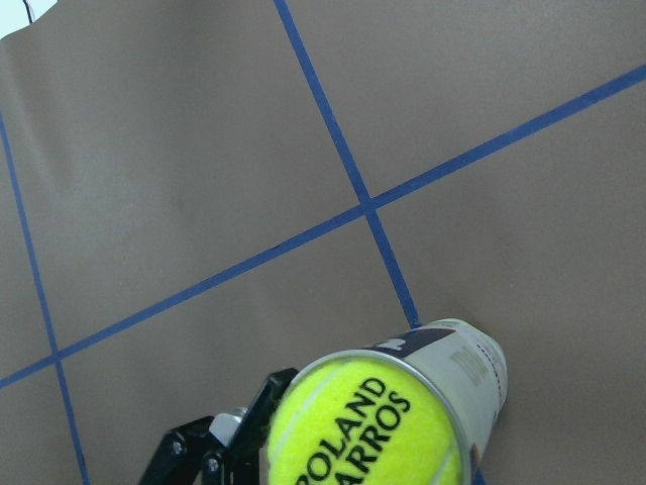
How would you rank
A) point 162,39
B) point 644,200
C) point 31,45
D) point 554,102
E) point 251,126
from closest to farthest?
point 644,200
point 554,102
point 251,126
point 162,39
point 31,45

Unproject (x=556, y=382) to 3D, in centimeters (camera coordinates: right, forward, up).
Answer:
(16.6, 33.1, -10.1)

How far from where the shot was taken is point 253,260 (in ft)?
1.426

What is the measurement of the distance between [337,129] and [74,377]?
0.396m

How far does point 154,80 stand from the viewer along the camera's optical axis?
494 millimetres

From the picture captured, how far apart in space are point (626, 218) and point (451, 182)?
122 mm

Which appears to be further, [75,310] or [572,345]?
[75,310]

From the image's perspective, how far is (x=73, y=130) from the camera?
53.8cm

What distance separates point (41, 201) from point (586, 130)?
568 millimetres

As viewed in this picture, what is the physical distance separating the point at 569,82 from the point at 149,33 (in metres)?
0.415

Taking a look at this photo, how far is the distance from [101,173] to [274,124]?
8.62 inches

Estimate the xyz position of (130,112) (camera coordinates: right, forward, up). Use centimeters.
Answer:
(-20.9, 50.5, 13.9)

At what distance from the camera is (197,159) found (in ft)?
1.530

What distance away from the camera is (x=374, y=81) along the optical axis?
398mm

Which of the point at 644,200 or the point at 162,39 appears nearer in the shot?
the point at 644,200

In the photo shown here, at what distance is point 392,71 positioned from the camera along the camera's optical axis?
15.46 inches

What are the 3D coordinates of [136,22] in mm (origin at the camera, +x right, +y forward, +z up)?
(-204, 509, 239)

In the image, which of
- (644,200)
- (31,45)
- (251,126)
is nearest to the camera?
(644,200)

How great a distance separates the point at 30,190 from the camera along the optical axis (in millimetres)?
561

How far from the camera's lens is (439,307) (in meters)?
0.366

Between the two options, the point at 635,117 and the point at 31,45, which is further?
the point at 31,45

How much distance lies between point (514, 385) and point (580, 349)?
53mm

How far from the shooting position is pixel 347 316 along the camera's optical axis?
15.57 inches
